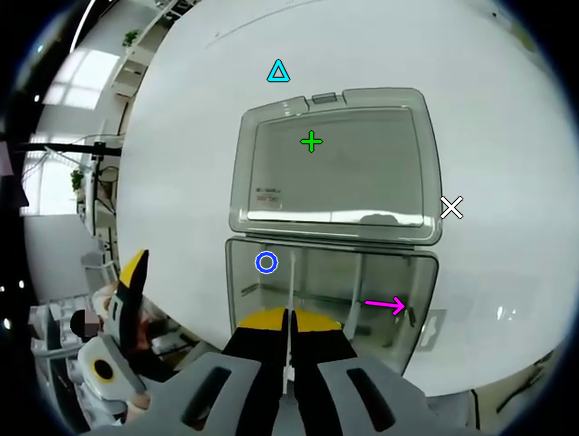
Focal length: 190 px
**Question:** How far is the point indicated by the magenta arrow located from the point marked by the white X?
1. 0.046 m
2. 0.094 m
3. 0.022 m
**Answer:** 2.

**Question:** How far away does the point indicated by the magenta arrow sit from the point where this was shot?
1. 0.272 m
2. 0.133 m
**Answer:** 2.

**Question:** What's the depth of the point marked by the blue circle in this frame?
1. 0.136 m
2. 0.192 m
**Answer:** 2.

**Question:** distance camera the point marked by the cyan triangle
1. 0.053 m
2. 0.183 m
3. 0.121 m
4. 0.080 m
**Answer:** 2.

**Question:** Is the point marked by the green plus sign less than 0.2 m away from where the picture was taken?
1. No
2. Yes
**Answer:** 2.

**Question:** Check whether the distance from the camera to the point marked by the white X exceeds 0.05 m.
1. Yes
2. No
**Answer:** 1.

